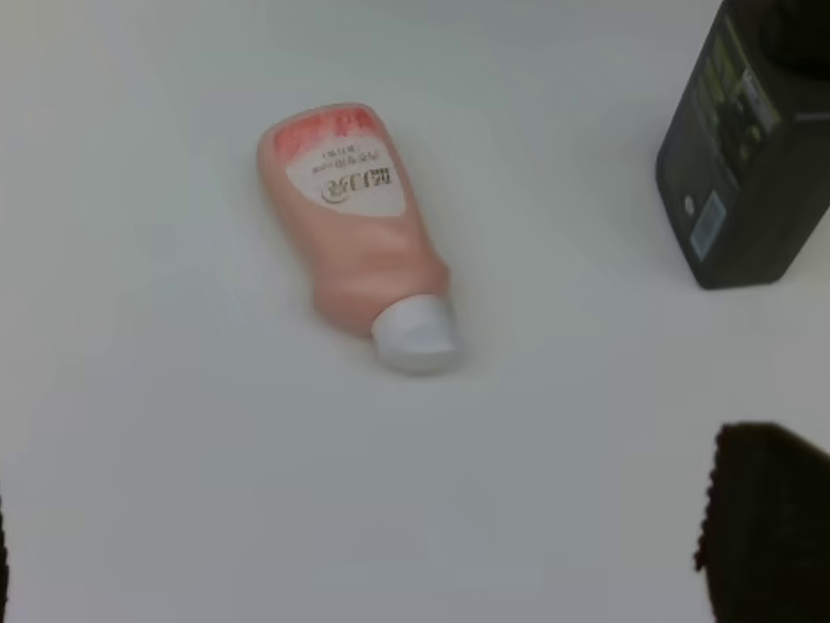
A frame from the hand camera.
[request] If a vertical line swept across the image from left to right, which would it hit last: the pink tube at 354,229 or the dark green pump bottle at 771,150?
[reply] the dark green pump bottle
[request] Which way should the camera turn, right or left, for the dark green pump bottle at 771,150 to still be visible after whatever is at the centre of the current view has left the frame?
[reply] right
